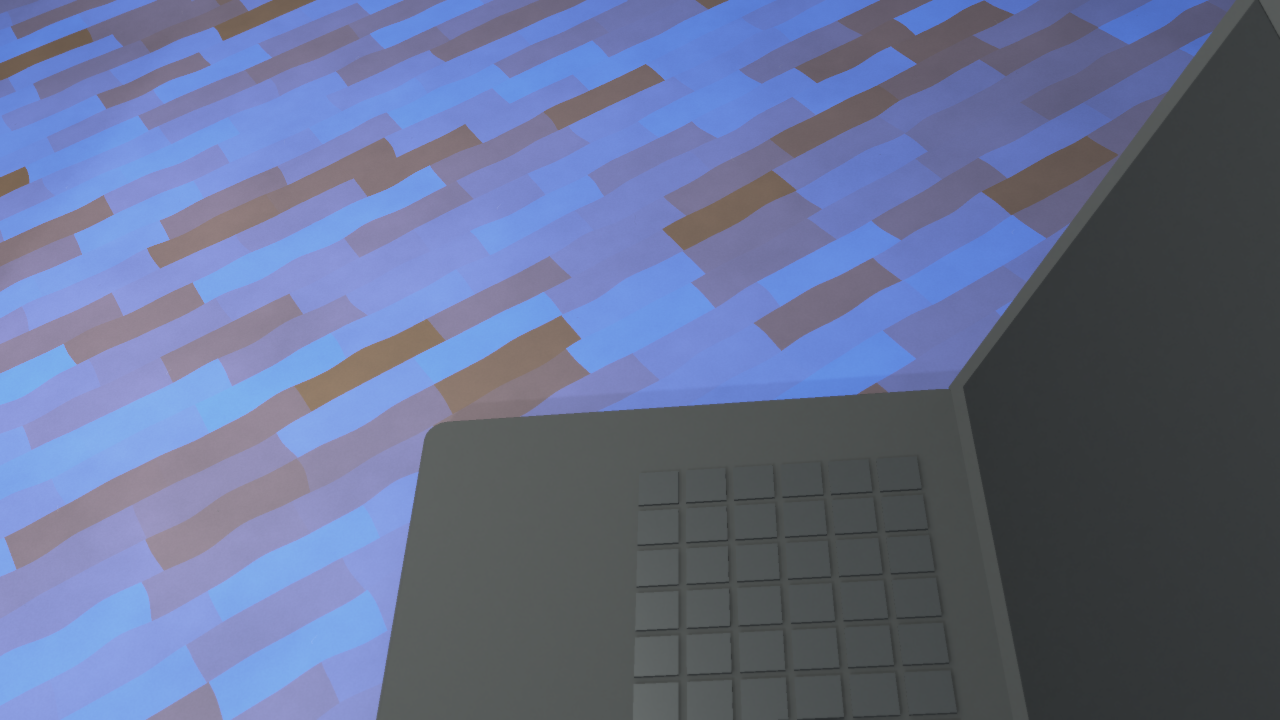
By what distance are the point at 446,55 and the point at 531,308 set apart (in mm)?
232

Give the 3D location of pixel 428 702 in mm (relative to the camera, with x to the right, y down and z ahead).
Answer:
(-76, 124, 472)

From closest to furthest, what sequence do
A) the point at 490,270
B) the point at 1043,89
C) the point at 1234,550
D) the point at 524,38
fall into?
the point at 1234,550, the point at 490,270, the point at 1043,89, the point at 524,38

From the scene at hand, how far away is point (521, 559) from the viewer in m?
0.510

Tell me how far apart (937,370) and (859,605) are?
0.132 meters

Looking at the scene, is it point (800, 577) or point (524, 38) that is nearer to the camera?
point (800, 577)

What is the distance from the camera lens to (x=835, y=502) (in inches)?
20.02

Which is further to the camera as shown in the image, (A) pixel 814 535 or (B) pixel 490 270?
(B) pixel 490 270

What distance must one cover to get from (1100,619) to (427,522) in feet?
0.853

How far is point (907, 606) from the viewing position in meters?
0.473

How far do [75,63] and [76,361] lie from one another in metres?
0.280

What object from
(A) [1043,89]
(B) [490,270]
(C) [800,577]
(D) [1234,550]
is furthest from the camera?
(A) [1043,89]

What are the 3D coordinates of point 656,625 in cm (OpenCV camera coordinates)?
(0.6, 9.8, 48.1)

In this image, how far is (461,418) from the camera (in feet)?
1.905

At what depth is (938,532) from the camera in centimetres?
49.4

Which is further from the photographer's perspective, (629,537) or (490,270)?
(490,270)

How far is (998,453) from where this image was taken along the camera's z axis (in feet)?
1.606

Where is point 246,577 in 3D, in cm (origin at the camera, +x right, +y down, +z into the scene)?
(-16.1, 8.9, 53.6)

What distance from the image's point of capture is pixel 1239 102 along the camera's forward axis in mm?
394

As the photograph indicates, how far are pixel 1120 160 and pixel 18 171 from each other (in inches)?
23.88

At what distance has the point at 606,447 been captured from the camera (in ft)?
1.782

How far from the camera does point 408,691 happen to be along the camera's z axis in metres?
0.476

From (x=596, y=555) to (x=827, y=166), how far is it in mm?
262
